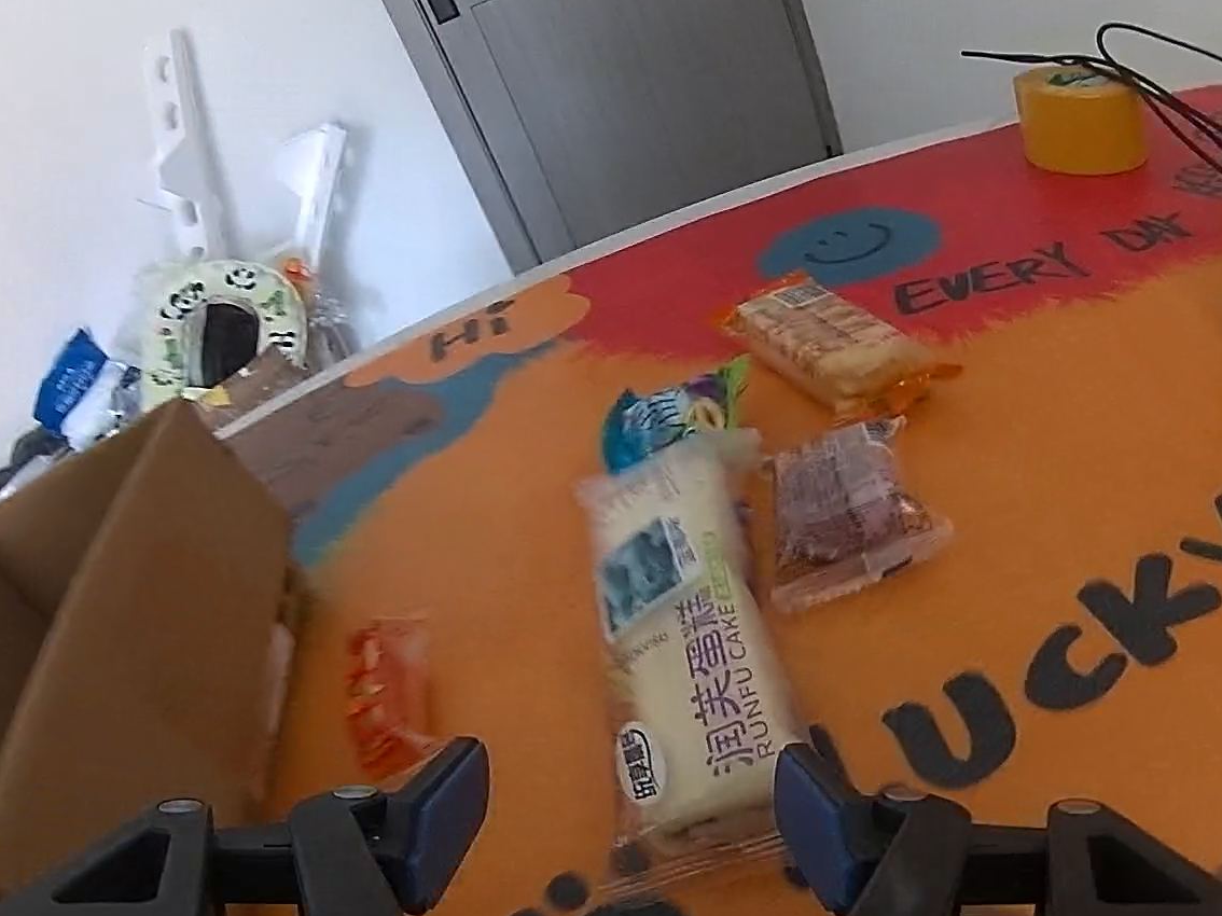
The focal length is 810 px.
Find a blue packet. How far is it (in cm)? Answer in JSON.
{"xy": [657, 419], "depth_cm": 27.5}
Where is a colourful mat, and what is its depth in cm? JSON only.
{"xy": [1088, 608], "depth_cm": 19.3}
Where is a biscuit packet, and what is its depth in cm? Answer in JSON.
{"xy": [830, 338], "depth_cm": 27.5}
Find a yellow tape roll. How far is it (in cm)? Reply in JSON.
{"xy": [1078, 118], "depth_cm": 34.4}
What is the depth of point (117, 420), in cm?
155.1
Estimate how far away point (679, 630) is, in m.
0.196
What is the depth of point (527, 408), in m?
0.367
